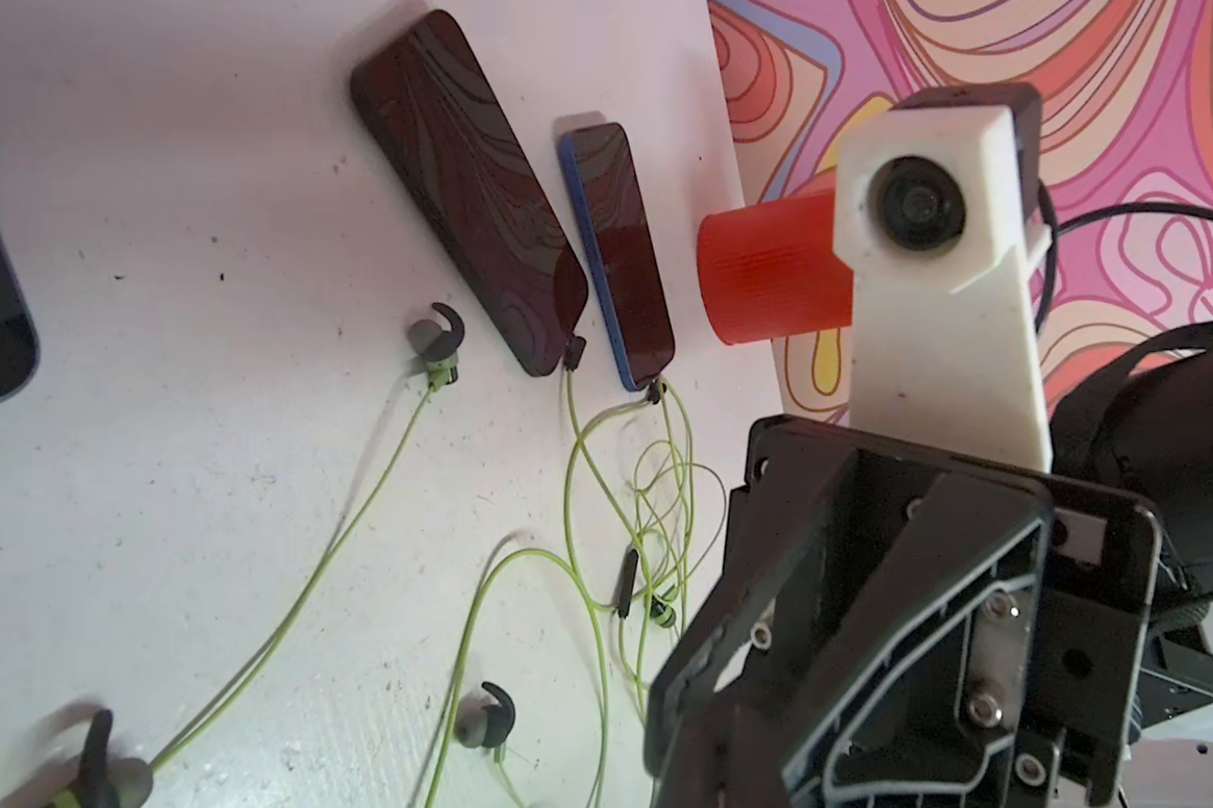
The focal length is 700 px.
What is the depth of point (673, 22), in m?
0.57
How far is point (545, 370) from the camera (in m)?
0.34
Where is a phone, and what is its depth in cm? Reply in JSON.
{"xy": [420, 91], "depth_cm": 27.8}
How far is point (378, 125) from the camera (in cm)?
25.9
